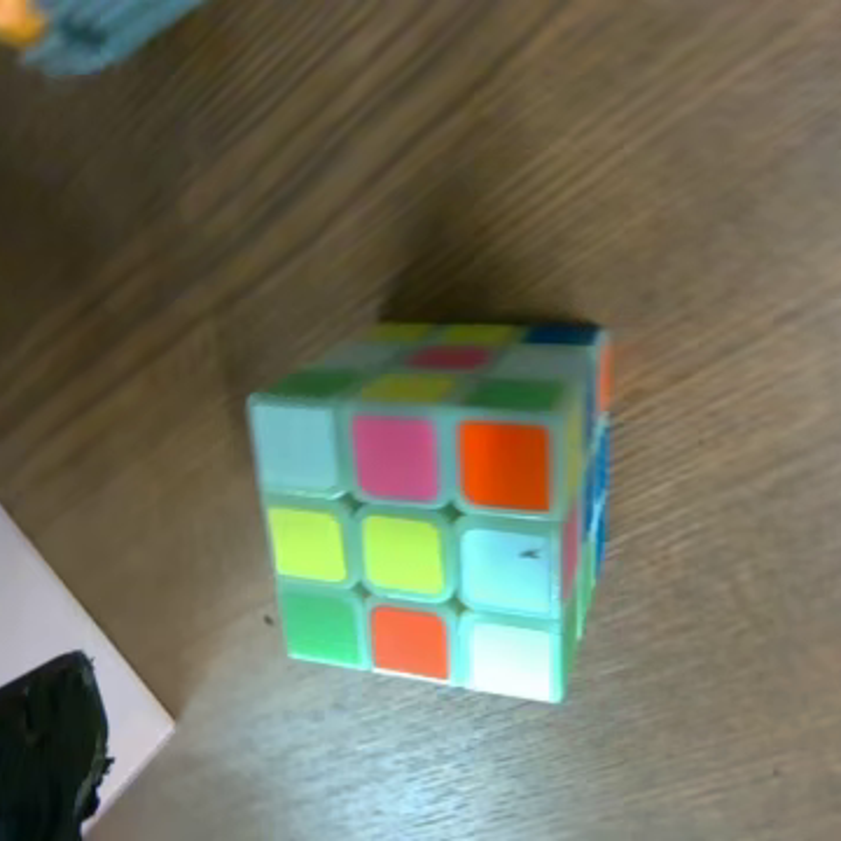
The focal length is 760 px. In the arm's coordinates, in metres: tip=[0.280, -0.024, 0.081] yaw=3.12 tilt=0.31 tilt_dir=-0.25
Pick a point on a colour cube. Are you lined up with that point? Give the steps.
Colour cube: at (431, 440)
Where the gripper would land: (529, 558)
Error right in the picture ≈ -0.017 m
Error up in the picture ≈ 0.019 m
Picture right, in the arm's axes = (cos(yaw), sin(yaw)) = (cos(3.12), sin(3.12)) = (-1.000, 0.022)
Picture up, in the arm's axes = (-sin(yaw), cos(yaw)) = (-0.022, -1.000)
Move = error right × picture right + error up × picture up = -0.017 × (-1.000, 0.022) + 0.019 × (-0.022, -1.000) = (0.017, -0.019) m
Target = tip + move = (0.280, -0.024) + (0.017, -0.019) = (0.297, -0.043) m
Length of the move = √(0.017² + (-0.019)²) = 0.025 m
Lined up (within 0.02 m)? 0.025 ≥ 0.02, so no
